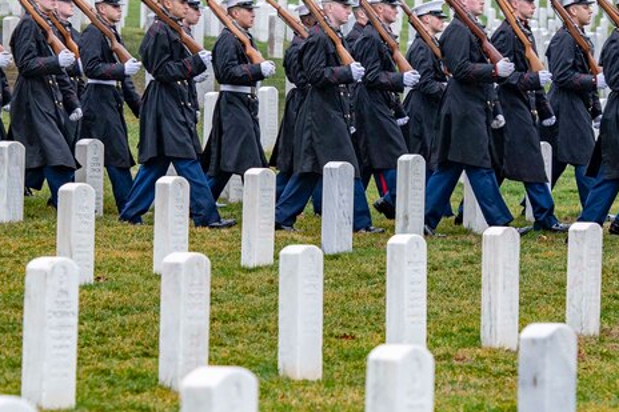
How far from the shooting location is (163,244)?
20926 millimetres

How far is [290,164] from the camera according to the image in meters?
27.1

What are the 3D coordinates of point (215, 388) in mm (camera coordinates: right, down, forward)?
(-238, 463, 9180)

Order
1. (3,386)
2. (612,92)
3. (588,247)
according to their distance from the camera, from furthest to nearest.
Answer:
(612,92)
(588,247)
(3,386)

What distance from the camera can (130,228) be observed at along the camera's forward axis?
2536 cm

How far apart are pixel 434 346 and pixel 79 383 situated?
2920mm

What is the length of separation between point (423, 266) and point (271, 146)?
17913 millimetres

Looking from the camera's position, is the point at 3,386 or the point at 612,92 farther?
the point at 612,92

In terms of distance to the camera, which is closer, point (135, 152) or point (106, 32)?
point (106, 32)

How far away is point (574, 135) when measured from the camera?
90.3ft

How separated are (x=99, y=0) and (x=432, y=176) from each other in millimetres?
2960

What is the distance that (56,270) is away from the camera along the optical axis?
45.7 feet

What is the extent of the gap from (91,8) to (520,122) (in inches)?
137

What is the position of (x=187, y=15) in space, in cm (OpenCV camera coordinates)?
(-89, -139, 2642)

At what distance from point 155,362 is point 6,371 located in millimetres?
941

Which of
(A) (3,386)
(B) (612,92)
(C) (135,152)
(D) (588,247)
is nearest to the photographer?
(A) (3,386)

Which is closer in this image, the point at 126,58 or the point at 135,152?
the point at 126,58

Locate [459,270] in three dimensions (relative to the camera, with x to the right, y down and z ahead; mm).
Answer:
(940, 401, 22747)

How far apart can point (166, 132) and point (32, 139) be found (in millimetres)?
1384

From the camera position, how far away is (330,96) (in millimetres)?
26727

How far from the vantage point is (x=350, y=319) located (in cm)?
1929

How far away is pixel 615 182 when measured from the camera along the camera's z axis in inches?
999

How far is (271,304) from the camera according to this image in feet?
64.7
